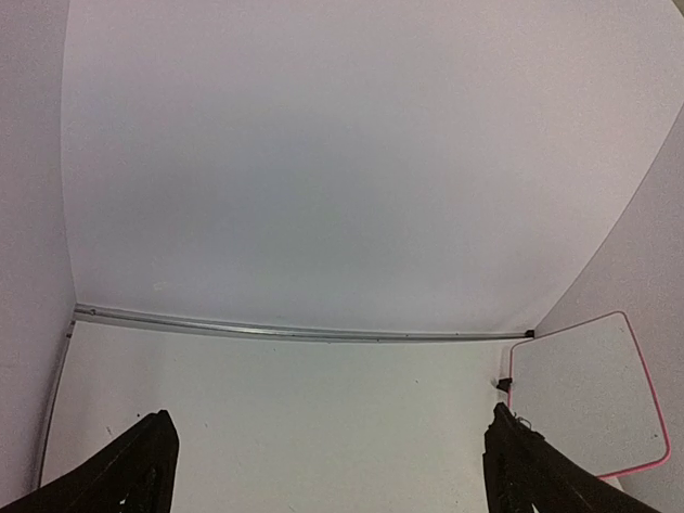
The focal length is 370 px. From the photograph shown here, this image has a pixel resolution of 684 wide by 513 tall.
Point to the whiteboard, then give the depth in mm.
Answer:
(586, 397), 562 mm

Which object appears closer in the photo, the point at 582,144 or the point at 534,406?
the point at 582,144

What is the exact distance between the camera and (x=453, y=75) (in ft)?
1.50

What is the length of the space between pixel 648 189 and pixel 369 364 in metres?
0.79

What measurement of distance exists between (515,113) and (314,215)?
1.181ft

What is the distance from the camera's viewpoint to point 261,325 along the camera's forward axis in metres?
0.70

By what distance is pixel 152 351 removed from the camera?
542mm

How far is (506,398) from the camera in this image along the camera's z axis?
2.382 ft

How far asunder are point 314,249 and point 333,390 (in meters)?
0.25

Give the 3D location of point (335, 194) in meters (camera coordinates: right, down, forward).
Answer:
(-0.010, -0.093, 0.550)

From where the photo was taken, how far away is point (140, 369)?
50.7cm

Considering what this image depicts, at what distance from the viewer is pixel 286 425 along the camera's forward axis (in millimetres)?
532

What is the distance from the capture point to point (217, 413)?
1.654 ft

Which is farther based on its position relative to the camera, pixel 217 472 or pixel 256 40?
pixel 217 472

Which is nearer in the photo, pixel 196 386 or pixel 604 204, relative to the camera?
pixel 196 386

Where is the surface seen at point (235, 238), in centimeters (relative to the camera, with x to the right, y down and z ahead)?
(-16.7, -2.9, 56.4)

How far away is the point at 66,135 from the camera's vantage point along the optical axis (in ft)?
1.28

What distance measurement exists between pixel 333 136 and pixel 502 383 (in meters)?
0.64
